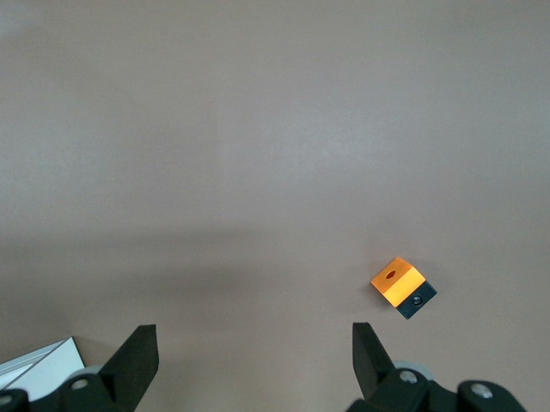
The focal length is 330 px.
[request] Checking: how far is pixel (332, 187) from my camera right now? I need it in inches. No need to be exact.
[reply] Pixel (332, 187) sits about 24 inches away.
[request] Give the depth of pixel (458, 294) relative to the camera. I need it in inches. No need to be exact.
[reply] Its depth is about 25 inches.
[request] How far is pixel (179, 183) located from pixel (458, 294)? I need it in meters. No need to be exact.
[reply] Just about 0.58 meters.
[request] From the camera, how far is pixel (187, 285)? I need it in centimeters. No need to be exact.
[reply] Pixel (187, 285) sits about 63 centimeters away.
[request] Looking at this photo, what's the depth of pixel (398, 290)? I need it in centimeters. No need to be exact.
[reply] That's 56 centimeters.
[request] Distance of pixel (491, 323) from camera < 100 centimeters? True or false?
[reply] True
